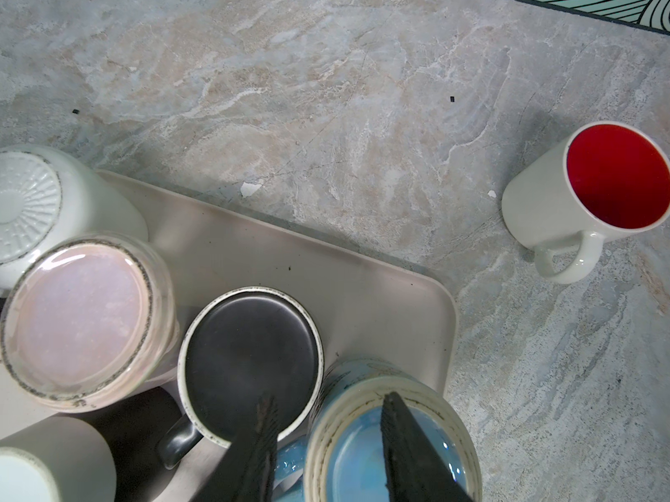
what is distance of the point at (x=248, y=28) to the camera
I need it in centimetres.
The depth is 33.1 centimetres.

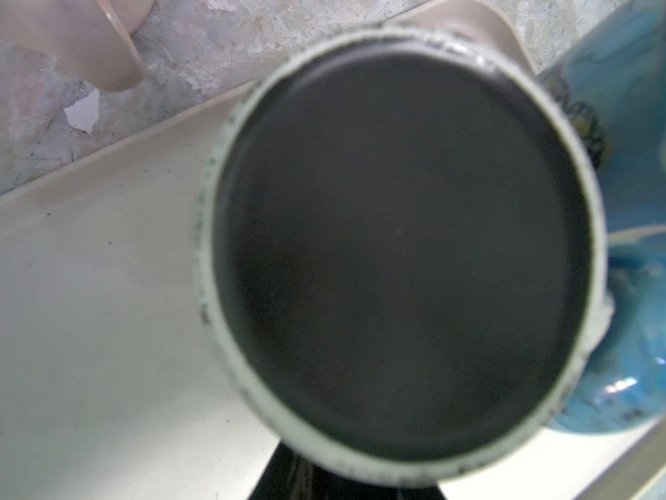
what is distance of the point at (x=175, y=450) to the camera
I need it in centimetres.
The depth is 13.1 centimetres.

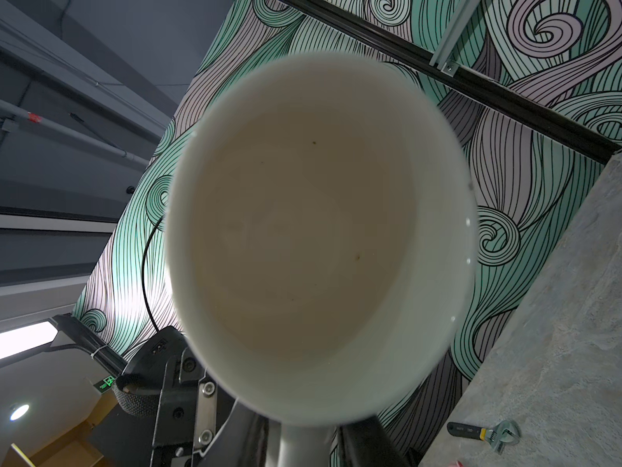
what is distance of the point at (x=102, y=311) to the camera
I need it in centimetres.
The depth is 70.4 centimetres.

